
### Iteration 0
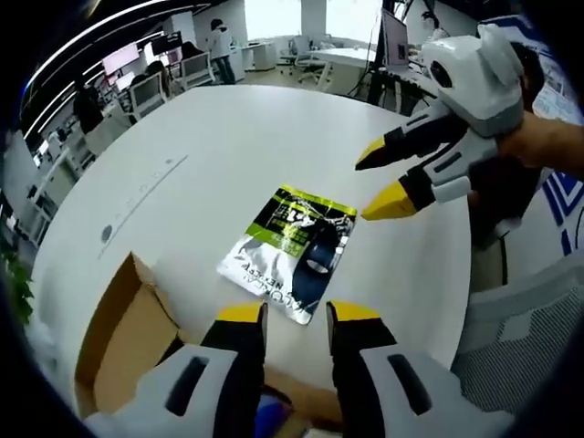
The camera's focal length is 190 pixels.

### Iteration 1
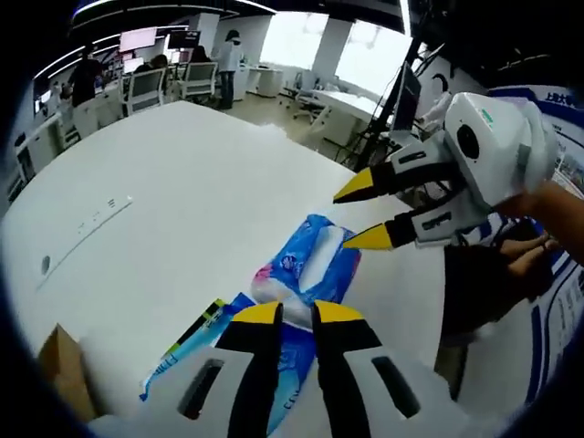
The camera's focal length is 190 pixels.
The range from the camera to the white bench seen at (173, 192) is 288 mm.
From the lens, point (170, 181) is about 303 mm away.
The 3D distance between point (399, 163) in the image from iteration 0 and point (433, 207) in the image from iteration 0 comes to 109 mm.
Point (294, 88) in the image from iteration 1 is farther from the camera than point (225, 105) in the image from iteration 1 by 772 mm.
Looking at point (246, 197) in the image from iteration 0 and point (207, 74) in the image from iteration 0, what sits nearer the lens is point (246, 197) in the image from iteration 0.
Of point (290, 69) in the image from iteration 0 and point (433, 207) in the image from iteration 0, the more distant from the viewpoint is point (290, 69) in the image from iteration 0.
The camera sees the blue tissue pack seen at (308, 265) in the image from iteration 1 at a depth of 193 mm.
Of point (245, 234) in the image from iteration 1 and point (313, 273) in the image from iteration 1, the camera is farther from point (245, 234) in the image from iteration 1.
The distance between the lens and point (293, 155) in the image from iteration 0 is 331 mm.
